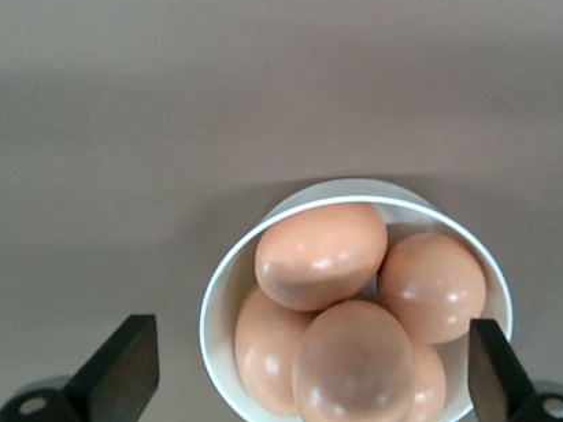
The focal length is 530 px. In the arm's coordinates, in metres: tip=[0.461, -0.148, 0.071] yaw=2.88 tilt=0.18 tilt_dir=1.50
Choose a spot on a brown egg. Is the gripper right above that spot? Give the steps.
Brown egg: at (317, 256)
Where the gripper would land: (319, 271)
Error right in the picture ≈ 0.000 m
Error up in the picture ≈ 0.005 m
Picture right, in the arm's axes = (cos(yaw), sin(yaw)) = (cos(2.88), sin(2.88)) = (-0.966, 0.259)
Picture up, in the arm's axes = (-sin(yaw), cos(yaw)) = (-0.259, -0.966)
Move = error right × picture right + error up × picture up = 0.000 × (-0.966, 0.259) + 0.005 × (-0.259, -0.966) = (-0.001, -0.005) m
Goal = tip + move = (0.461, -0.148) + (-0.001, -0.005) = (0.460, -0.153) m
Distance to move = √((-0.001)² + (-0.005)²) = 0.005 m
Lined up (within 0.02 m)? 0.005 < 0.02, so yes
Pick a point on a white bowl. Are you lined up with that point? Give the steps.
White bowl: at (217, 347)
Where the gripper would land: (319, 271)
Error right in the picture ≈ -0.042 m
Error up in the picture ≈ -0.036 m
Picture right, in the arm's axes = (cos(yaw), sin(yaw)) = (cos(2.88), sin(2.88)) = (-0.966, 0.259)
Picture up, in the arm's axes = (-sin(yaw), cos(yaw)) = (-0.259, -0.966)
Move = error right × picture right + error up × picture up = -0.042 × (-0.966, 0.259) + (-0.036) × (-0.259, -0.966) = (0.050, 0.024) m
Goal = tip + move = (0.461, -0.148) + (0.050, 0.024) = (0.511, -0.124) m
Distance to move = √(0.050² + 0.024²) = 0.055 m
Lined up (within 0.02 m)? 0.055 ≥ 0.02, so no
